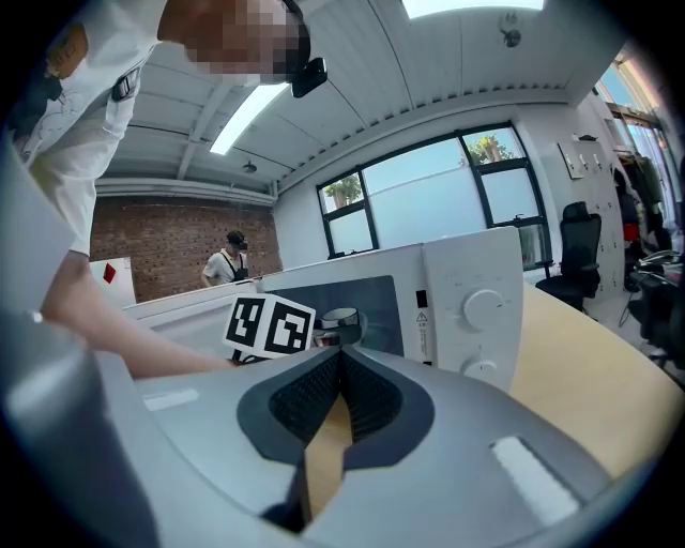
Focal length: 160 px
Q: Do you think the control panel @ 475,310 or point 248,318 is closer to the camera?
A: the control panel @ 475,310
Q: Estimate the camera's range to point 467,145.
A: about 1.62 m
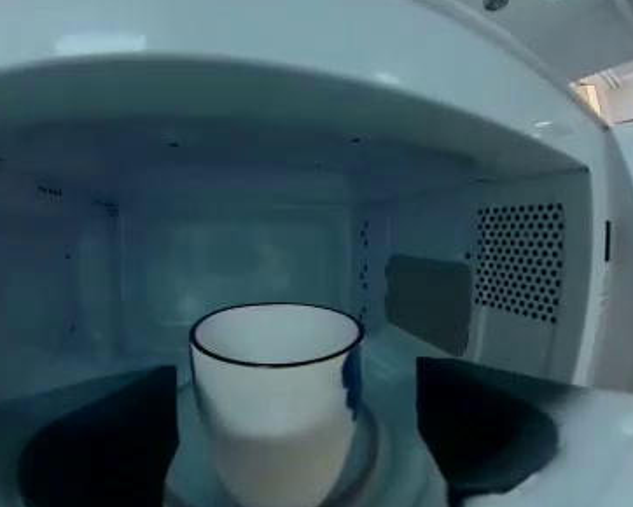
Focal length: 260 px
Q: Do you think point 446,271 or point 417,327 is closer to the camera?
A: point 446,271
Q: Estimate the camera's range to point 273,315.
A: about 0.13 m
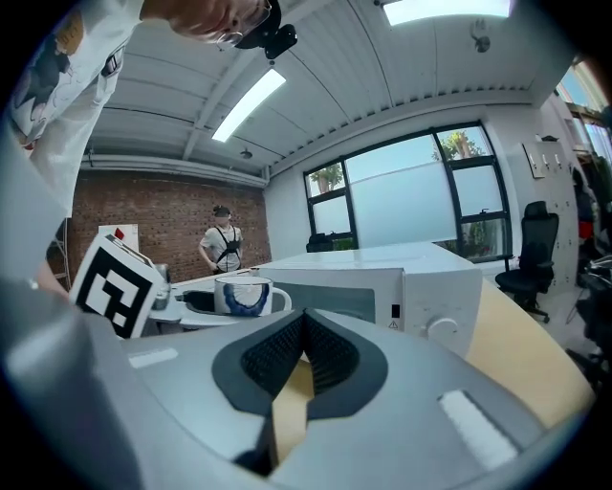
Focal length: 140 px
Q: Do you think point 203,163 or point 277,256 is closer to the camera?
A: point 203,163
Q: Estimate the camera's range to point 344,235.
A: about 2.64 m
